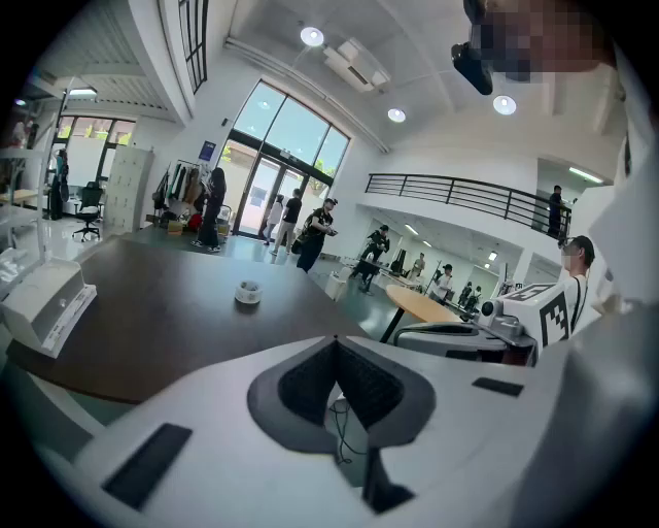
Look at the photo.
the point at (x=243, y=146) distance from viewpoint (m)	3.56
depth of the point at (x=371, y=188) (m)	6.02
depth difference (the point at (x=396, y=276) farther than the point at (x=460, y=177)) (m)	1.75
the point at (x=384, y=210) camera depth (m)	5.91
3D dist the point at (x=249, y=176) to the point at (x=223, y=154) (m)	1.01
